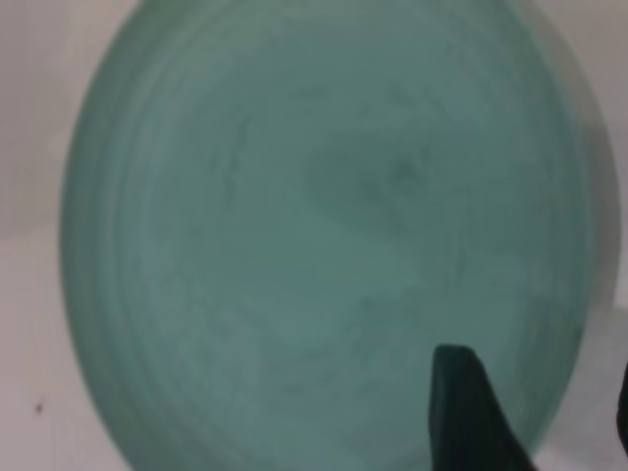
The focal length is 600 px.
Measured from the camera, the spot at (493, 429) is 92 mm away.
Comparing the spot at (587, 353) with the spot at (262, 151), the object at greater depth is the spot at (262, 151).
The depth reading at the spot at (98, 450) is 274 mm.
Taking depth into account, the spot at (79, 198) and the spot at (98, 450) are 115 mm apart.
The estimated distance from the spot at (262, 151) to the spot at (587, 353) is 125 mm.
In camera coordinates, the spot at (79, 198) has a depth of 274 mm.
